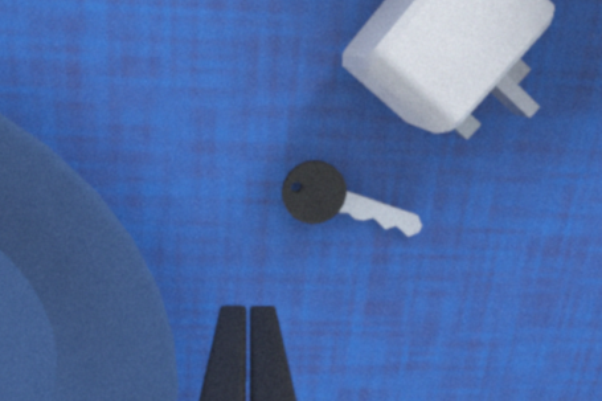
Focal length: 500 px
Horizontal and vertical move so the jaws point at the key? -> Right 3.0 centimetres / up 0.7 centimetres.
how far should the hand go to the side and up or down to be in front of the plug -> Right 5.3 centimetres / up 6.5 centimetres.
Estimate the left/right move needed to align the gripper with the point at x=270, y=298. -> Right 0.9 centimetres.
